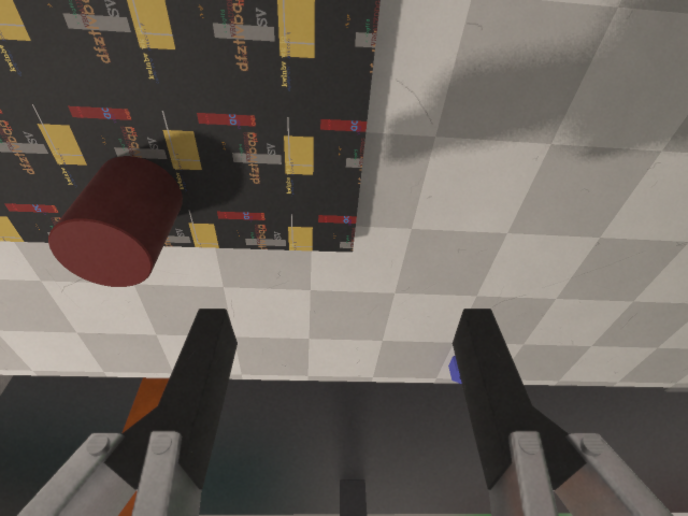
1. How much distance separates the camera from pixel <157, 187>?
167 mm
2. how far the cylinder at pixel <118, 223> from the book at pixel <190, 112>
53 mm
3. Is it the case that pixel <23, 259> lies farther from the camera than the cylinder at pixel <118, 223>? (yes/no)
yes
